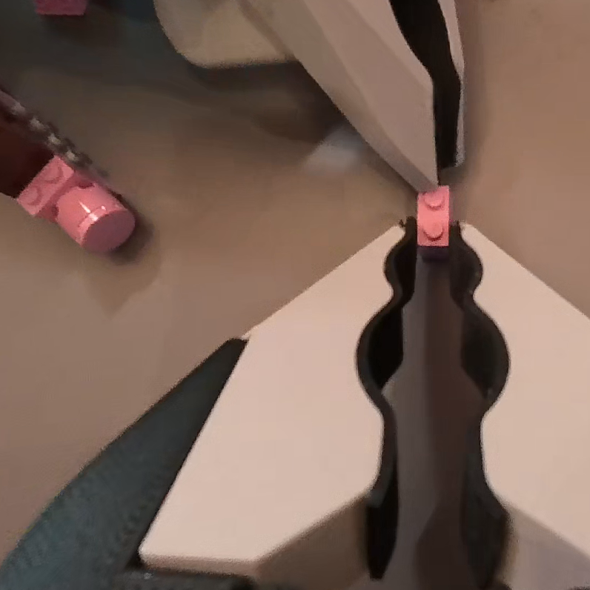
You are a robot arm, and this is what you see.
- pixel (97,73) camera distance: 0.205 meters
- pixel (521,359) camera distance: 0.086 meters
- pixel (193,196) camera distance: 0.187 meters
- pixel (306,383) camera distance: 0.089 meters
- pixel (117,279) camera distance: 0.191 meters
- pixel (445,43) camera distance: 0.136 meters
